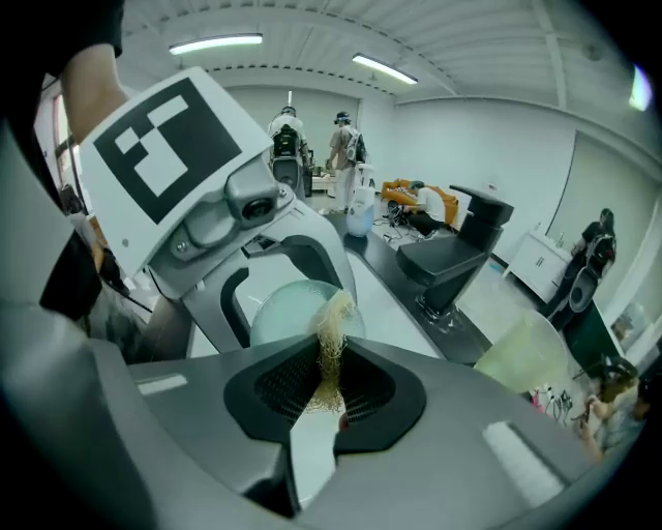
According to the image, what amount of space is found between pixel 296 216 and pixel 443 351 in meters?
0.23

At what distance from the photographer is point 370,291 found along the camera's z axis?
26.7 centimetres

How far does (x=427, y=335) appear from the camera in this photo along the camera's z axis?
0.18 metres

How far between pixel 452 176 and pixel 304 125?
11.175 feet

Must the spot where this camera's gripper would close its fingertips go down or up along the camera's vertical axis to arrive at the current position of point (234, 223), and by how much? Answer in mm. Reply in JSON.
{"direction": "up", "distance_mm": 72}

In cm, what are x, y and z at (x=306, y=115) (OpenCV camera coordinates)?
(-58.2, -337.2, 286.4)

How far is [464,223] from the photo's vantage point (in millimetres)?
146

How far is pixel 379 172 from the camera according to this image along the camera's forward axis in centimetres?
390.5

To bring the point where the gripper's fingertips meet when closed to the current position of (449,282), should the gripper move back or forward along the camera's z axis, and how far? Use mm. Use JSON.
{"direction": "forward", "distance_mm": 67}

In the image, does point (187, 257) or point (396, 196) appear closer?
point (187, 257)

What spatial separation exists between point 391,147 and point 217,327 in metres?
4.97

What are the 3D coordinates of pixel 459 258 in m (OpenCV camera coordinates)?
(0.114, -0.001, 0.117)

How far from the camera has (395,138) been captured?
3.30 meters

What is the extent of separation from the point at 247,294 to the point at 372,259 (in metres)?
0.25

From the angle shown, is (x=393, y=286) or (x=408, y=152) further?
(x=408, y=152)

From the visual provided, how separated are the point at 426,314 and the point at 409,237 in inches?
95.15

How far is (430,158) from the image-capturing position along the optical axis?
8.730ft

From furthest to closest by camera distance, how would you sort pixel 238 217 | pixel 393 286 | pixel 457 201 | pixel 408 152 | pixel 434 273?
pixel 408 152 → pixel 457 201 → pixel 393 286 → pixel 434 273 → pixel 238 217

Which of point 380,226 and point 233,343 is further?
point 380,226

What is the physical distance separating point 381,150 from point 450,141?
184.7cm

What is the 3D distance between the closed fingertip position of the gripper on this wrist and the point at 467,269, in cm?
14.4

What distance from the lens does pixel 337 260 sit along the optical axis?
0.12 meters

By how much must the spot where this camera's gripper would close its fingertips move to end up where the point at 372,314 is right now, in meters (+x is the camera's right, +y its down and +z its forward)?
(0.071, 0.032, 0.126)

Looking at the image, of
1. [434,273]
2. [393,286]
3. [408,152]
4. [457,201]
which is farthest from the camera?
[408,152]

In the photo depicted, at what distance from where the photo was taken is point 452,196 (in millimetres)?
2434

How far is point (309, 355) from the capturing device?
82 mm

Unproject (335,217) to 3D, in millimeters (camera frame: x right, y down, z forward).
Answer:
(13, -133, 485)
